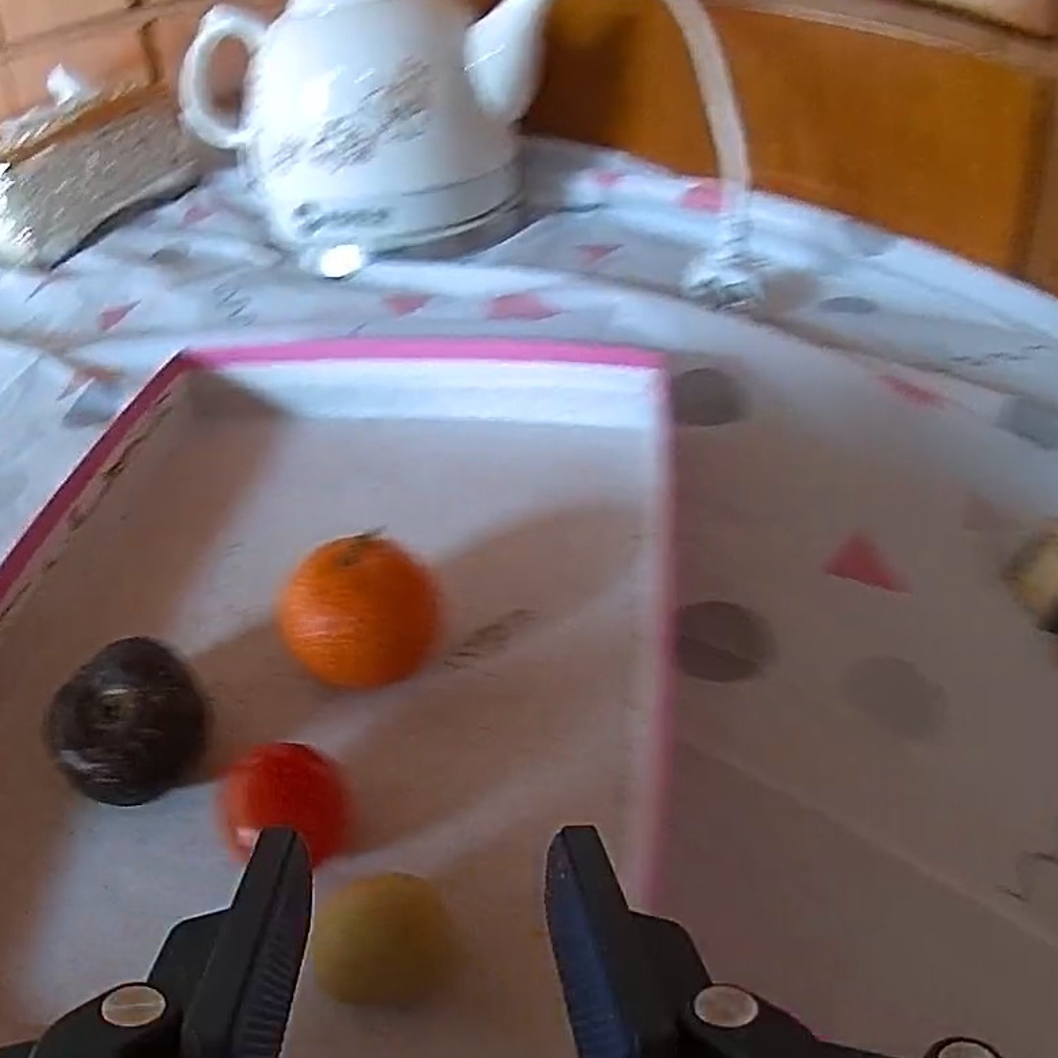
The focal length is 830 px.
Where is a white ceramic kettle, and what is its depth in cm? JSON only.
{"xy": [385, 118], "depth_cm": 35.8}
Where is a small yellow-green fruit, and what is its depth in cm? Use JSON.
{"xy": [381, 938], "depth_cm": 15.0}
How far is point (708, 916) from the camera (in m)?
0.169
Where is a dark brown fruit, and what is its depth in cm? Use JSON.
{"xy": [129, 722], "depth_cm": 18.9}
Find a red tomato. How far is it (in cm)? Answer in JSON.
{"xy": [293, 796], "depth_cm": 17.2}
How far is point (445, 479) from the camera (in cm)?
27.7
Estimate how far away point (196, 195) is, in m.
0.564
